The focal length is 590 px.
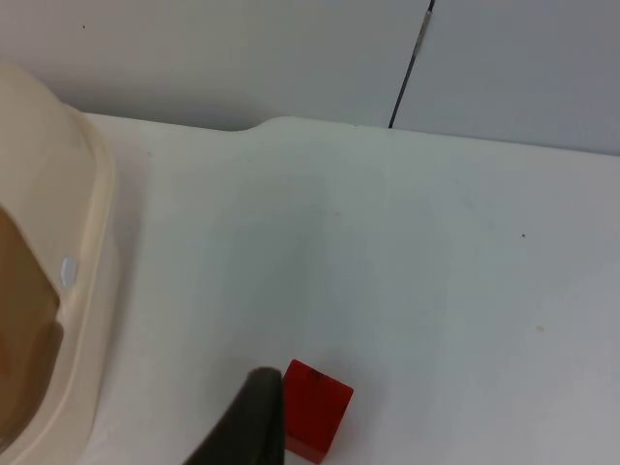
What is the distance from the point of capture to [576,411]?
475mm

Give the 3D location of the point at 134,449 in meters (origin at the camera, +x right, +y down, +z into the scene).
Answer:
(-0.126, 0.145, 0.429)

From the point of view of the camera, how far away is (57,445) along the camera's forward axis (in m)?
0.35

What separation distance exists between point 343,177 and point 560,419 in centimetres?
27.8

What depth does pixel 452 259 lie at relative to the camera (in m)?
0.53

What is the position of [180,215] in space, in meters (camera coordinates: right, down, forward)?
(-0.114, -0.030, 0.527)

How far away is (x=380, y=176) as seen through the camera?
569 millimetres

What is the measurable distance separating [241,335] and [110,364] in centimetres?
10.2

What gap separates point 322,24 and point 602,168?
1.061 ft

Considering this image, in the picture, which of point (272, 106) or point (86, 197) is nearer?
point (86, 197)

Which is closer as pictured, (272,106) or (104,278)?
(104,278)

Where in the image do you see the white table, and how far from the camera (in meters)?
[436, 271], 0.524 meters

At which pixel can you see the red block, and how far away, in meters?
(315, 407), 0.406 meters

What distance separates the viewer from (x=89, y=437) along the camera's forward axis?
42.9 cm

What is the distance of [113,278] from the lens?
1.505 ft

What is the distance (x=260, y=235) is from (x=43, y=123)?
0.24 metres

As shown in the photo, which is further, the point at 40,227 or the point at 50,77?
the point at 50,77

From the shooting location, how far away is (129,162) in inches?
21.62

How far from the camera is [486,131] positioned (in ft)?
1.94
